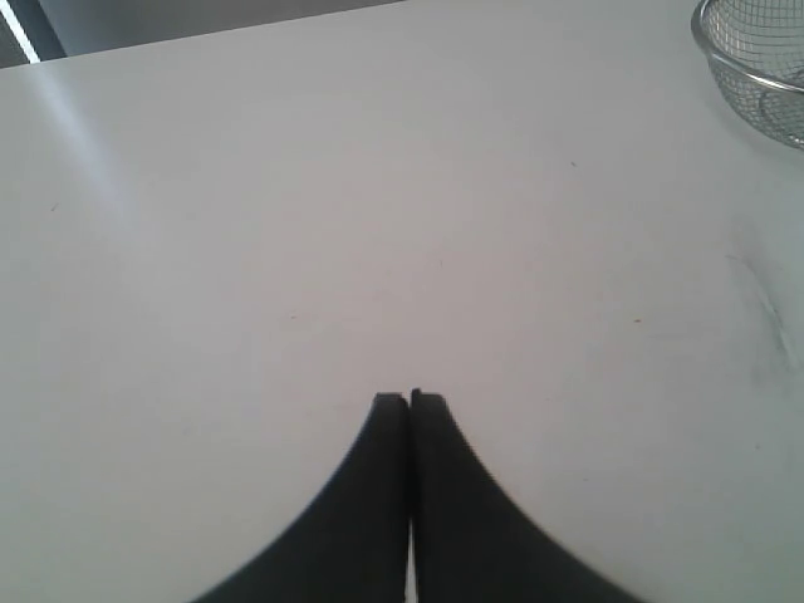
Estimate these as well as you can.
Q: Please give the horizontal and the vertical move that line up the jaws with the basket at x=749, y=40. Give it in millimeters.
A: 234 millimetres to the right, then 71 millimetres up
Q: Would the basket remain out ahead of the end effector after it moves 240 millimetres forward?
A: yes
